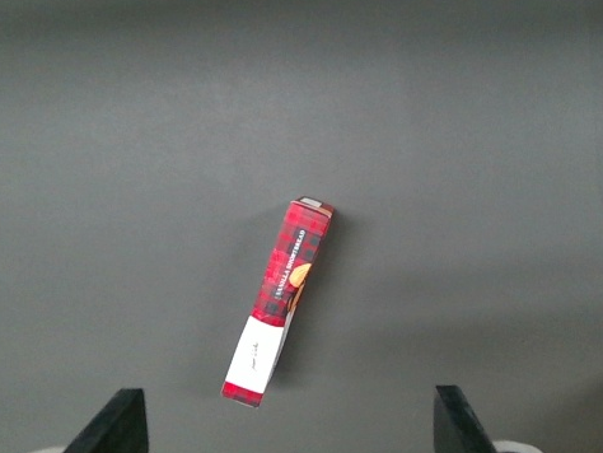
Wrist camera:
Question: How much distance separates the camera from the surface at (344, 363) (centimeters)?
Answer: 57.1 cm from the camera.

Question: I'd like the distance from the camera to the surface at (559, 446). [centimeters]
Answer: It's about 57.3 cm away.

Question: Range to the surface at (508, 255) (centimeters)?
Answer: That's 54.2 cm.

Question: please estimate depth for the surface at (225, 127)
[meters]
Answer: That's 0.553 m.

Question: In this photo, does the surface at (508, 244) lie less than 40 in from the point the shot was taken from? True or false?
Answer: True

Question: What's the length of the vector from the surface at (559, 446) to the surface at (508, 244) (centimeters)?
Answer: The distance is about 25.8 cm.

